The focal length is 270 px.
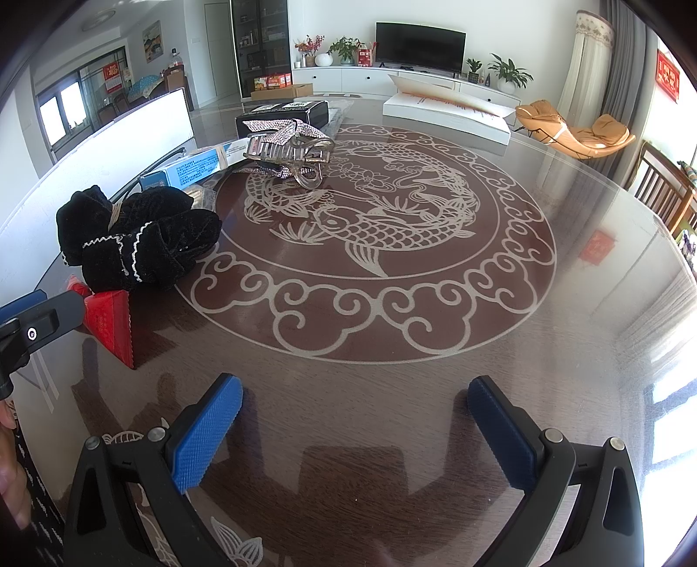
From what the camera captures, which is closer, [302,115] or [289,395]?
[289,395]

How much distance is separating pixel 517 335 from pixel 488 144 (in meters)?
0.315

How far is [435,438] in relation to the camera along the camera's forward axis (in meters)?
0.100

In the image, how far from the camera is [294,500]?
85mm

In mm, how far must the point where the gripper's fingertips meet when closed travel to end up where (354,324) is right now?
25

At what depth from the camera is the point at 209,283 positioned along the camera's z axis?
15.1 cm

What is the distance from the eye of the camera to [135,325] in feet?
0.432

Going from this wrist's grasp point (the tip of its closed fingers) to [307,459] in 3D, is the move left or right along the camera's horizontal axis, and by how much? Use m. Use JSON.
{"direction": "left", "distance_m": 0.020}

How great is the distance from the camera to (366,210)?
190mm

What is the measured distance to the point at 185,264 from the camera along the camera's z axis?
0.488ft

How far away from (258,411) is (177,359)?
0.057 meters

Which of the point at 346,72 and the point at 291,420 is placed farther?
the point at 346,72

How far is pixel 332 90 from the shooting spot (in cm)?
222.2

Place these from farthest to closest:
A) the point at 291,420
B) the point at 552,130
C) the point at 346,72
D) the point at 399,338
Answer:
the point at 346,72 → the point at 552,130 → the point at 399,338 → the point at 291,420

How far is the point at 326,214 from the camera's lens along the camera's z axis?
0.187 m

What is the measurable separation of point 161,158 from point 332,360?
438mm

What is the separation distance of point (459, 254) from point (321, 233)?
0.093 metres

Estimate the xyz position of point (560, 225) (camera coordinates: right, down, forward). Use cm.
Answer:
(20.0, -7.1, 19.4)

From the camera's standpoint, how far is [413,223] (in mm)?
182

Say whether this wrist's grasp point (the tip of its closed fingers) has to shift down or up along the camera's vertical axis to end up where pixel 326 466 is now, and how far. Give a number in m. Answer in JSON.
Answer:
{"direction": "down", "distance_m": 0.032}

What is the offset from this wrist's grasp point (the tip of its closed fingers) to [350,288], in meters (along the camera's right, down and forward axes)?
(-0.002, -0.043, 0.019)

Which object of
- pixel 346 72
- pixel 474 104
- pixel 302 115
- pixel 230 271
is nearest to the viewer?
pixel 230 271

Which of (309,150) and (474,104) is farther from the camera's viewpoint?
(474,104)

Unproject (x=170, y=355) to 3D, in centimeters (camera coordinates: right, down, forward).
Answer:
(-10.0, 3.1, 12.1)

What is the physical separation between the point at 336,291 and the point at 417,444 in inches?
3.49

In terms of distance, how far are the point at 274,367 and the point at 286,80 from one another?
3.221m

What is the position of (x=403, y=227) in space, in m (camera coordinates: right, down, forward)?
(0.035, -0.050, 0.179)
